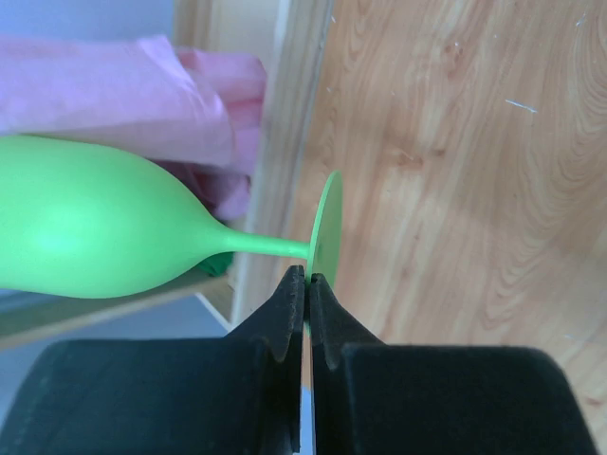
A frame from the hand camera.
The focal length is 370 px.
**Question:** ok so point x=45, y=142 and point x=304, y=62, which one is further away from the camera in this shot
A) point x=304, y=62 B) point x=45, y=142
**Answer:** A) point x=304, y=62

**Question:** distance camera point x=487, y=37
A) 26.2 cm B) 44.6 cm C) 76.0 cm
**Answer:** A) 26.2 cm

**Question:** Ranking point x=577, y=140 and point x=374, y=249 by distance from the camera, which comes out farther?
A) point x=374, y=249 B) point x=577, y=140
**Answer:** A) point x=374, y=249

**Question:** What depth does the camera see point x=114, y=188 at?
A) 16.0 cm B) 24.5 cm C) 37.6 cm D) 57.5 cm
**Answer:** A) 16.0 cm

**Question:** the depth at point x=7, y=157?
A) 5.1 cm B) 15.9 cm C) 9.0 cm
**Answer:** B) 15.9 cm

